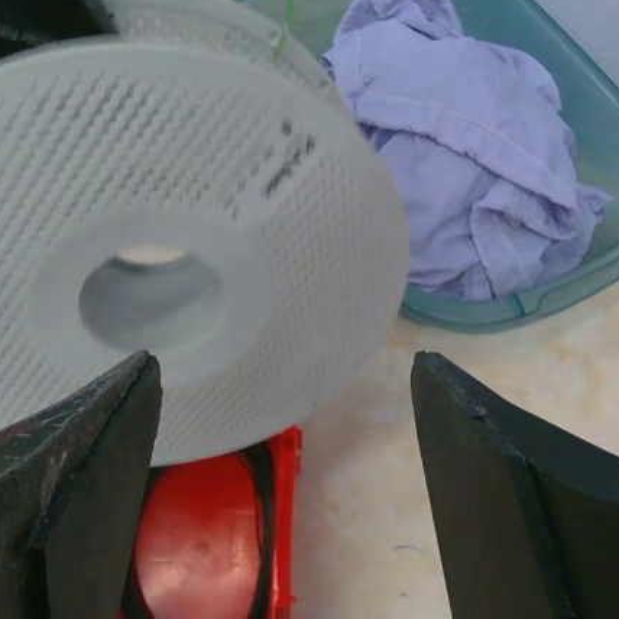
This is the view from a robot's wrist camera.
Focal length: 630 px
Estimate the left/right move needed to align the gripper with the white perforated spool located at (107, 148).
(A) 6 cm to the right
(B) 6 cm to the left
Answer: (B) 6 cm to the left
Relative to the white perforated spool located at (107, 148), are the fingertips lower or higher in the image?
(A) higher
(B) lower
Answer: (B) lower
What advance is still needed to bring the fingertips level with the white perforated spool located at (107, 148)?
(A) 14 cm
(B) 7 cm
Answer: (B) 7 cm
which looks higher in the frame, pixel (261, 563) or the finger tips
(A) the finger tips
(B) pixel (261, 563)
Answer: (A) the finger tips
